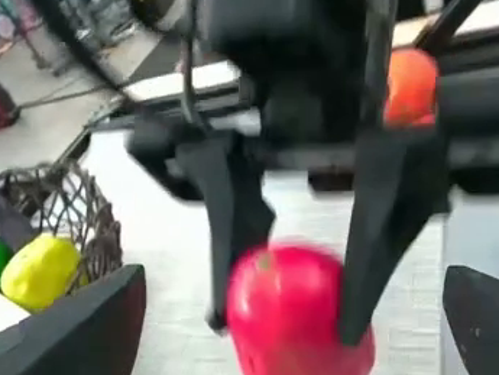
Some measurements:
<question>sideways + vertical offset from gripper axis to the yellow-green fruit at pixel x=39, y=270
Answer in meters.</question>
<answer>left: 0.201, down: 0.142</answer>
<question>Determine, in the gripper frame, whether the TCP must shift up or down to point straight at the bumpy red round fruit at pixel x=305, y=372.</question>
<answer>down</answer>
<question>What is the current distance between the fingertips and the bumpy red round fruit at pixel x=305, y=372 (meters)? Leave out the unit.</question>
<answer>0.073</answer>
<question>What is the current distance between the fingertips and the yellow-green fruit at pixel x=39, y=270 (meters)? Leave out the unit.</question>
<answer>0.366</answer>
